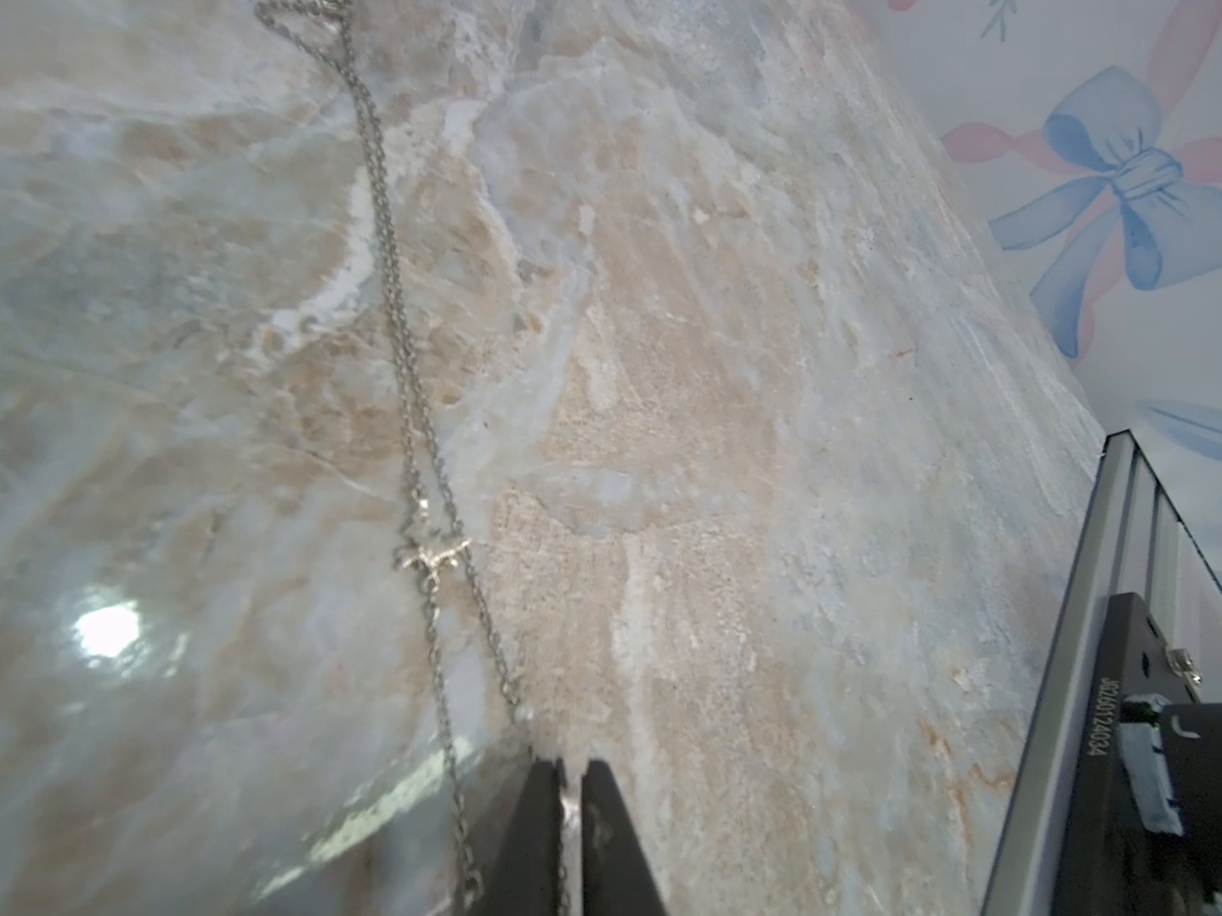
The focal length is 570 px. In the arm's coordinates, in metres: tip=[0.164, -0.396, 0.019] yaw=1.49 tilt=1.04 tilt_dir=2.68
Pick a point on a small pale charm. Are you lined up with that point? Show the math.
Small pale charm: at (428, 553)
Where the gripper would land if lowered vertically: (550, 780)
Offset right in the image ≈ -0.026 m
Offset up in the image ≈ 0.034 m
Image right, in the arm's axes = (cos(yaw), sin(yaw)) = (cos(1.49), sin(1.49)) = (0.081, 0.997)
Image up, in the arm's axes = (-sin(yaw), cos(yaw)) = (-0.997, 0.081)
Move = offset right × image right + offset up × image up = -0.026 × (0.081, 0.997) + 0.034 × (-0.997, 0.081) = (-0.036, -0.023) m
Goal = tip + move = (0.164, -0.396) + (-0.036, -0.023) = (0.128, -0.419) m
Length of the move = √((-0.036)² + (-0.023)²) = 0.043 m
Lined up (within 0.02 m)? 0.043 ≥ 0.02, so no
